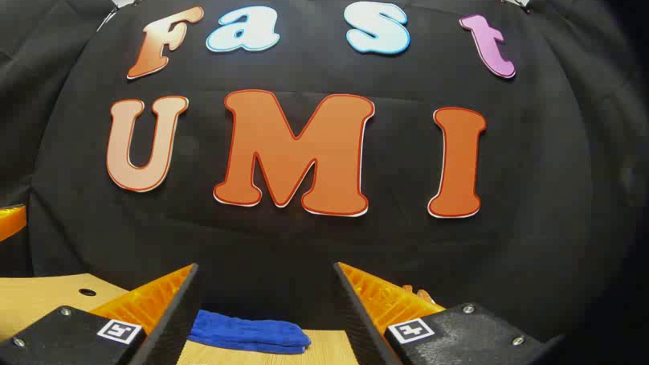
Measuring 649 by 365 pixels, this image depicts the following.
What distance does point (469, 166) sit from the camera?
49.8 cm

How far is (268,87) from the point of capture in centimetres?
52.1

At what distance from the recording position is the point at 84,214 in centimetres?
46.6

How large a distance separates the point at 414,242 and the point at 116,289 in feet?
2.496

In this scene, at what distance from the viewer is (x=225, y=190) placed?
49.5 cm

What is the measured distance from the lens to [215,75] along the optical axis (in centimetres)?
52.7

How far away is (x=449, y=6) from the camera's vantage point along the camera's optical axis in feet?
1.927

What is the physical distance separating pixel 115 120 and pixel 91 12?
2.509 feet

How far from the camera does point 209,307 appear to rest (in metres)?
0.493

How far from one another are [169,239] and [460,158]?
2.210 feet

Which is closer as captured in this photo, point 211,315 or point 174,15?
point 211,315

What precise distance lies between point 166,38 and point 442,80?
0.805m

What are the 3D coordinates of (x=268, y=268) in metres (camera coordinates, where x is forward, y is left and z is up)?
(0.498, 0.107, -0.205)

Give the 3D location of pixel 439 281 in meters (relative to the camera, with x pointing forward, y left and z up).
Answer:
(0.489, -0.267, -0.250)

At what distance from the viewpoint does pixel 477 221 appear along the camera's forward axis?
1.621ft

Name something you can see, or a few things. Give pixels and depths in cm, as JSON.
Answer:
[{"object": "blue cloth", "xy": [246, 331], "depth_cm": 44.2}]

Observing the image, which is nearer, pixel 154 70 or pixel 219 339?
pixel 219 339
